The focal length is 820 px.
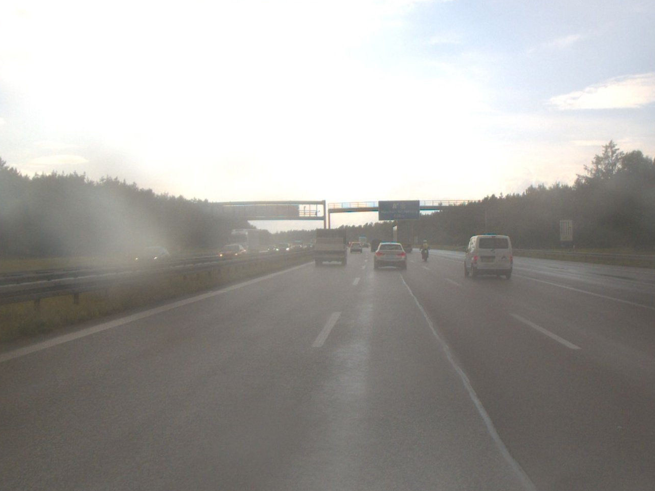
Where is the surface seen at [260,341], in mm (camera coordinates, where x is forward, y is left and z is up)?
(13114, 1055, -1449)

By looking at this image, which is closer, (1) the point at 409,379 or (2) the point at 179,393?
(2) the point at 179,393

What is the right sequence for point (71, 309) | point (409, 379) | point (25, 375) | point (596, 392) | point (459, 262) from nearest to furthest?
point (596, 392) → point (409, 379) → point (25, 375) → point (71, 309) → point (459, 262)

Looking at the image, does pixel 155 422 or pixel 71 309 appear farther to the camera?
pixel 71 309

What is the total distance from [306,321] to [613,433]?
34.1 feet

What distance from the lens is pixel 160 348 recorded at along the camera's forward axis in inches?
496

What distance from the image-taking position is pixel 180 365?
10393 millimetres

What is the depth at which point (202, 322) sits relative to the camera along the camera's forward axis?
16.2 metres

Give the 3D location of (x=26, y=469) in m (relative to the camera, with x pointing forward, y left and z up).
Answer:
(5.87, 2.07, -1.47)

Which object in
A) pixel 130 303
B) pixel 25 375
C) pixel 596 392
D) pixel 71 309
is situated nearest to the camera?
pixel 596 392

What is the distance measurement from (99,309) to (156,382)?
853cm

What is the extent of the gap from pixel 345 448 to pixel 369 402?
1.77 meters

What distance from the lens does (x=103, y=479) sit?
561 cm

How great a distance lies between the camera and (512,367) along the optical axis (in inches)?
399

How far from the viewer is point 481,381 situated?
9.16m

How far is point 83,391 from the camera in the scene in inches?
346

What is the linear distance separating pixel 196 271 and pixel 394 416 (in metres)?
21.6

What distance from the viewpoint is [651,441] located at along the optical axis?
249 inches

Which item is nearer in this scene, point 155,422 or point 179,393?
point 155,422

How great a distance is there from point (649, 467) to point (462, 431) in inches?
62.4

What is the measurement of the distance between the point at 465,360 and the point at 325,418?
158 inches

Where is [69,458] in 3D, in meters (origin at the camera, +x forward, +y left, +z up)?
(5.98, 1.81, -1.43)

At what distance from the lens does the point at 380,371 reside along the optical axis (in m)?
9.84
